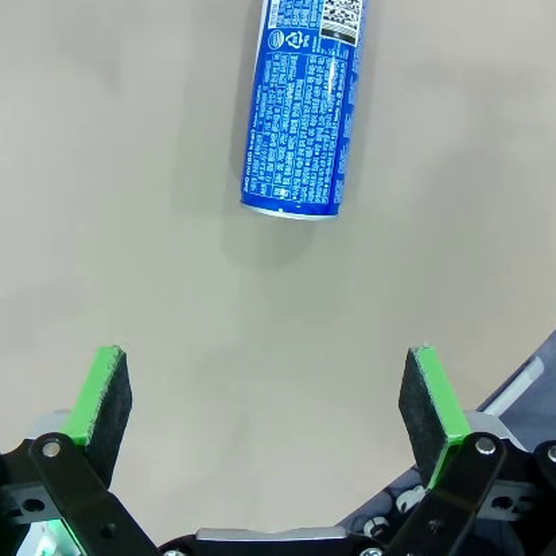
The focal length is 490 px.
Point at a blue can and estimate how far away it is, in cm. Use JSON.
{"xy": [303, 80], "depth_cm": 21.7}
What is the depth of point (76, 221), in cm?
27.1
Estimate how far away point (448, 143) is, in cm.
28.7
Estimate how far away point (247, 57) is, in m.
0.262
